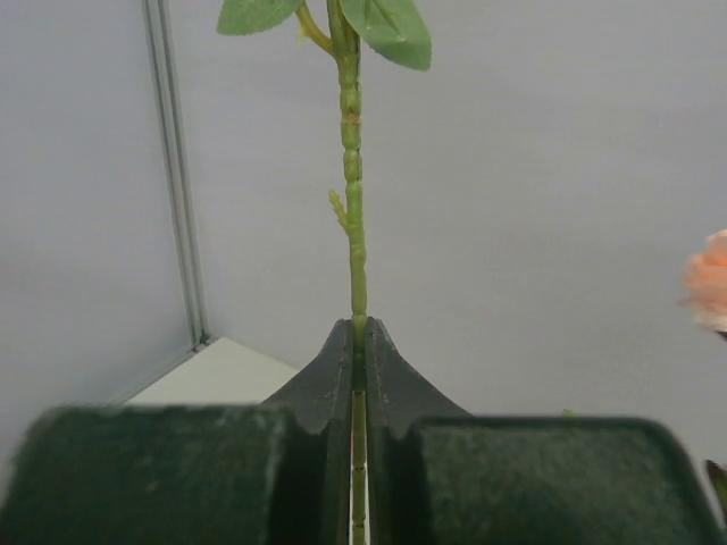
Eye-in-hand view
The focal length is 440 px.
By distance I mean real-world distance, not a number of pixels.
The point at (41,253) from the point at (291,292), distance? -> Approx. 39.1 cm.
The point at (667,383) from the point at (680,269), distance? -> Approx. 15.9 cm.
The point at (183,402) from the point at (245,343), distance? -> Approx. 18.8 cm.
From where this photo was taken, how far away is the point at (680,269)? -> Approx. 51.0 cm.
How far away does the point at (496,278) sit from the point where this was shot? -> Approx. 62.2 cm.
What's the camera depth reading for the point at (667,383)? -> Approx. 56.8 cm.
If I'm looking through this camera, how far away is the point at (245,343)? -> Approx. 95.2 cm.
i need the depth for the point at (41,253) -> Approx. 65.8 cm.
